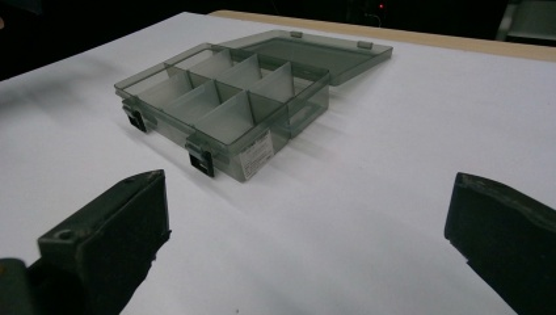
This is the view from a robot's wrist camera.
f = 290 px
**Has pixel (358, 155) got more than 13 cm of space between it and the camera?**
Yep

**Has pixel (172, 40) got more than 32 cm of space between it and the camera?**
Yep

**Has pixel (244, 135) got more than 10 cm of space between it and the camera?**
Yep

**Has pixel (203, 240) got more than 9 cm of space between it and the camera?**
Yep

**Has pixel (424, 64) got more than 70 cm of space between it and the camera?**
Nope

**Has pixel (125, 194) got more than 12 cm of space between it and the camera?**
Nope

